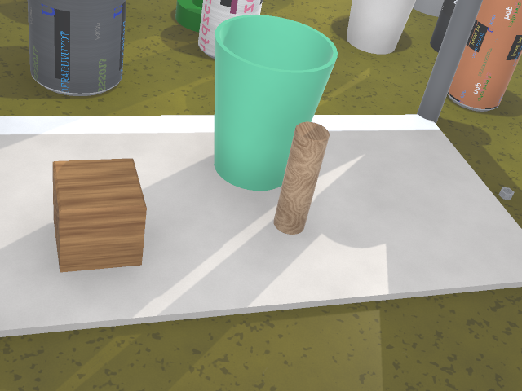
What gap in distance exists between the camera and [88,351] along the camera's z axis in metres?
0.364

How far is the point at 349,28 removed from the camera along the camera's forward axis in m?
0.719

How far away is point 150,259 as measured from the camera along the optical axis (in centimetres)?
41.8

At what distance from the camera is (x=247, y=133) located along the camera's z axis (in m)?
0.454

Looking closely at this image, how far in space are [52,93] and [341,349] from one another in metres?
0.314

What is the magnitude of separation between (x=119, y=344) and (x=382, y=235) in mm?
196

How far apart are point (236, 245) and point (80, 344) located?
0.119 metres

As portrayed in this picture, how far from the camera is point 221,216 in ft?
1.511

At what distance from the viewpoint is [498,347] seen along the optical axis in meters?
0.416

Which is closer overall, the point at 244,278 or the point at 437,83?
the point at 244,278

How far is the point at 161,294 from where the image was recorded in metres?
0.397

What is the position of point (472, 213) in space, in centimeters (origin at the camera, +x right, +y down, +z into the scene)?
(15.6, 1.3, 51.1)

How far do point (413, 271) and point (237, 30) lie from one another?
19.9 cm

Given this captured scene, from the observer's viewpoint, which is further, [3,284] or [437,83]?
[437,83]

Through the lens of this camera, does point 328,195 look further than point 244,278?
Yes

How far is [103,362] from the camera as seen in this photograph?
36.0cm

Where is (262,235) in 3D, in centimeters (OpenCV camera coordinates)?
(0.1, 2.6, 45.3)
